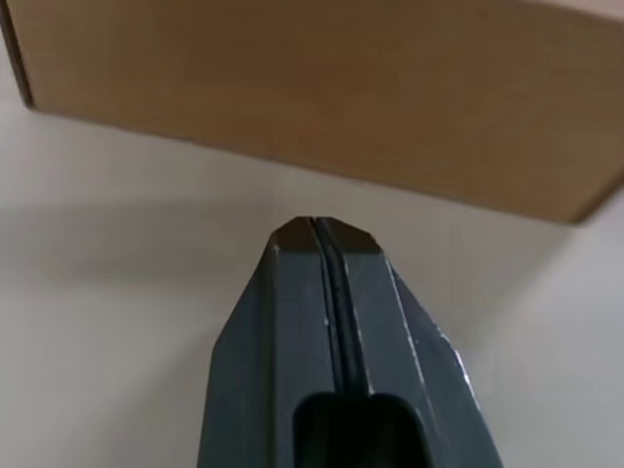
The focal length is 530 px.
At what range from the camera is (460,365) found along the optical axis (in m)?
0.063

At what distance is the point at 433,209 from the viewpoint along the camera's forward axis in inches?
5.75

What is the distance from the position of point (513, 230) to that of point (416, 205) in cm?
2.8

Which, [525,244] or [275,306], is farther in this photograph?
[525,244]

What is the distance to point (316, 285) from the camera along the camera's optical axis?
2.69 inches

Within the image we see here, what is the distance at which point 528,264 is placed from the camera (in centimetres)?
14.4

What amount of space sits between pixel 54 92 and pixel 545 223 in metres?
0.137

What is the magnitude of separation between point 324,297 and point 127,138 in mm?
89

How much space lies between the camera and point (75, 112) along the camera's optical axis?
0.134 meters

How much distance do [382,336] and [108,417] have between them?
0.064 metres

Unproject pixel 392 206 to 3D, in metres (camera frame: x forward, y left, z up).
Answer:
(0.142, -0.021, 0.007)

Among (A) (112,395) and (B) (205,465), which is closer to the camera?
(B) (205,465)

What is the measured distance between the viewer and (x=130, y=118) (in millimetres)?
134

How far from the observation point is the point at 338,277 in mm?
70

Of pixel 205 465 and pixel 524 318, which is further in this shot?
pixel 524 318

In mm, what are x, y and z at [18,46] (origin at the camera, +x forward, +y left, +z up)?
(117, 69, 44)

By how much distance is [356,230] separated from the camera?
8.2 cm
